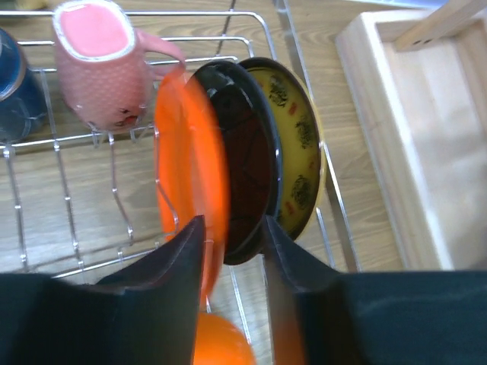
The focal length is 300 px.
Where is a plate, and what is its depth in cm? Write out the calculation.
Pixel: (294, 112)
Opposite edges: (272, 60), (310, 217)
Apparent span = sqrt((310 - 272)**2 + (217 - 60)**2) = 162 px
Actual span ~ 10.9 cm
Depth = focal length * actual span / apparent span = 300 * 10.9 / 162 = 20.2 cm
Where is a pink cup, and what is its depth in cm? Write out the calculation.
Pixel: (105, 75)
Opposite edges: (54, 31), (149, 98)
Apparent span = sqrt((149 - 54)**2 + (98 - 31)**2) = 116 px
Actual span ~ 7.7 cm
Depth = focal length * actual span / apparent span = 300 * 7.7 / 116 = 19.9 cm
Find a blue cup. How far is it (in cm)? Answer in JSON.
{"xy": [23, 100], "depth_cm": 20.0}
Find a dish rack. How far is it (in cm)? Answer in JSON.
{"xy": [80, 260], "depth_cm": 25.8}
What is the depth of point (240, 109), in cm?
19.3
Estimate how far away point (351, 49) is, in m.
0.373
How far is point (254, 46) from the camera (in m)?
0.352
